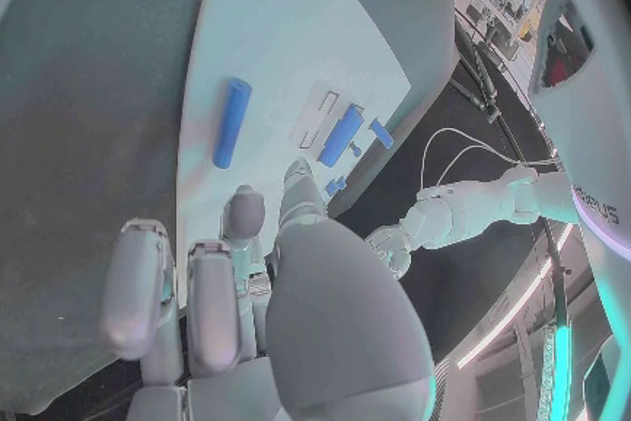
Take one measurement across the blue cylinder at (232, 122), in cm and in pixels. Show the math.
Physical span ≈ 4.9 cm
Opposite edges: (223, 168), (241, 80)
Apparent span = sqrt((241 - 223)^2 + (168 - 80)^2) = 90 px
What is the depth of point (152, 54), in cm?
6.2
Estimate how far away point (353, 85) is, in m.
0.183
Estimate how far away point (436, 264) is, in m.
0.868
